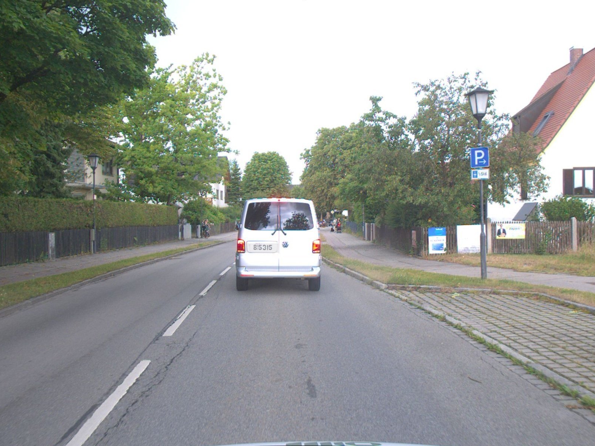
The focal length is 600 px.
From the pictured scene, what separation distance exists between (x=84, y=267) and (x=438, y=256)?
12254mm

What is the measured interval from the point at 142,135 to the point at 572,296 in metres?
32.5

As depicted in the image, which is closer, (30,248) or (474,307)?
(474,307)

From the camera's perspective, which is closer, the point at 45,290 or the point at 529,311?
the point at 529,311

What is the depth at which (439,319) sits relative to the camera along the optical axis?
952 cm

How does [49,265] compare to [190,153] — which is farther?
[190,153]

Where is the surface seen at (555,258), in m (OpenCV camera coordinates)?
(7.81, 1.02, 18.12)

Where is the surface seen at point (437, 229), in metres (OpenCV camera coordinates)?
(4.86, 0.23, 20.84)

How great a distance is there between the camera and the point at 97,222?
26.8m

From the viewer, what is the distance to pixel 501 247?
20.8 meters

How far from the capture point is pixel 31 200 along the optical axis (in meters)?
21.8

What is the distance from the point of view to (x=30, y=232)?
68.6ft

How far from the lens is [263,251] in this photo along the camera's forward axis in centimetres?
1230

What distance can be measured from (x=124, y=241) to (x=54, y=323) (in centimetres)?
2137

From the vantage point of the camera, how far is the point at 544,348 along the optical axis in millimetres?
7101

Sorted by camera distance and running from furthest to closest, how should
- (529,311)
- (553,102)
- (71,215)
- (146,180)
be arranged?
(146,180)
(553,102)
(71,215)
(529,311)

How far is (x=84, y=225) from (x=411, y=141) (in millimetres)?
14060

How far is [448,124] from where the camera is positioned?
19096 mm

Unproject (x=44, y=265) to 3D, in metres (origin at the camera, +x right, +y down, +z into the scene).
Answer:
(-8.93, 1.44, 21.27)

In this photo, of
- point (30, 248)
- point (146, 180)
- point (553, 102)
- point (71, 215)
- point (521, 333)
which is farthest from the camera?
point (146, 180)

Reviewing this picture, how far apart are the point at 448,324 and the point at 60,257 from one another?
18.3 meters

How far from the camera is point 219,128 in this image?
42032mm

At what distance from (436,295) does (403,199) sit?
10.4 m
